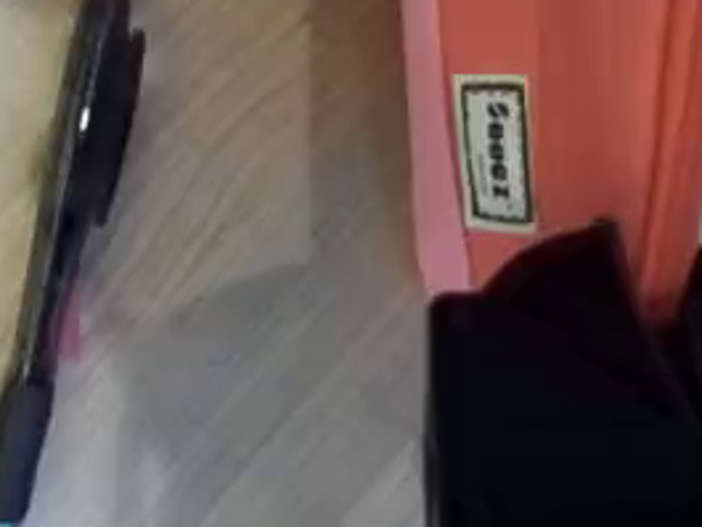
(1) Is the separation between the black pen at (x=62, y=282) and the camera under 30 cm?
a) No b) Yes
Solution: b)
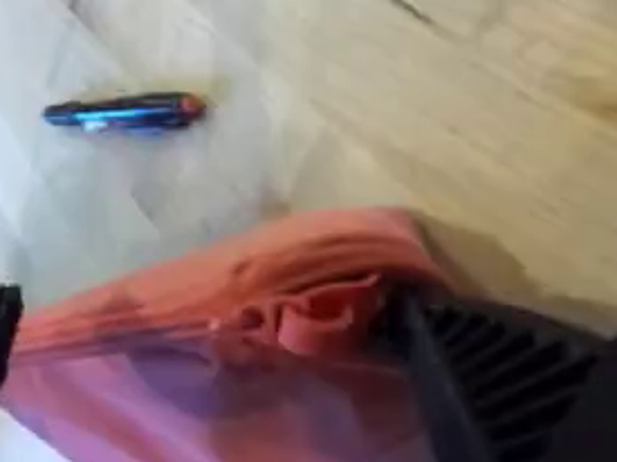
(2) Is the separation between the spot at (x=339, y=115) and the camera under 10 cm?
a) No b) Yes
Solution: a)
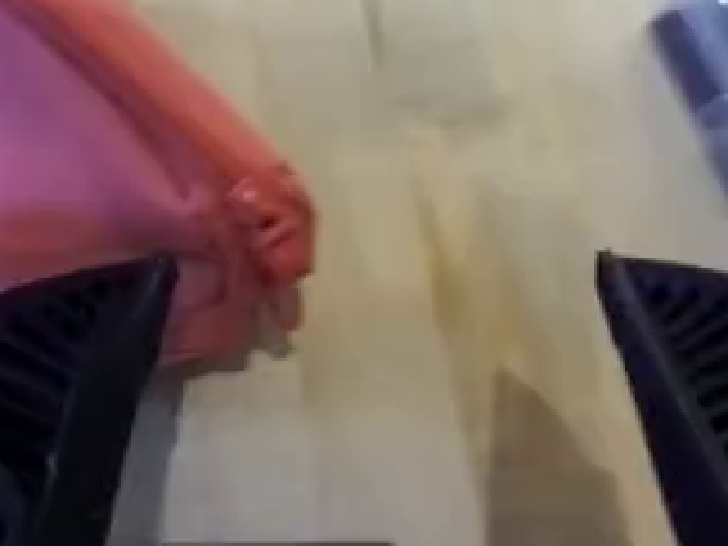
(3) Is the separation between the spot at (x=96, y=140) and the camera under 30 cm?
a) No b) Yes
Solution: b)
